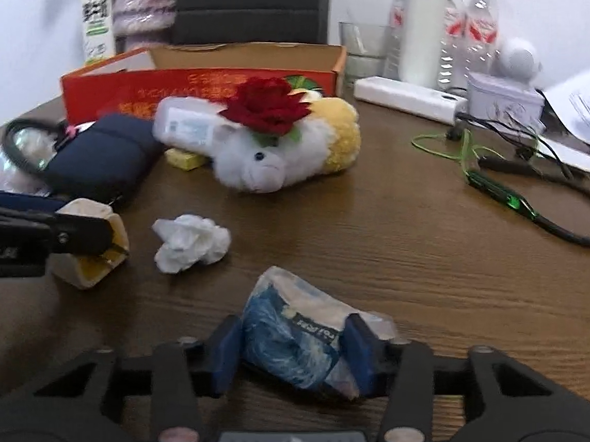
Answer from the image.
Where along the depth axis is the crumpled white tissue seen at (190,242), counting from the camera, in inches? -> 7.9 inches
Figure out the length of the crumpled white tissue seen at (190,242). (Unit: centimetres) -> 4.2 centimetres
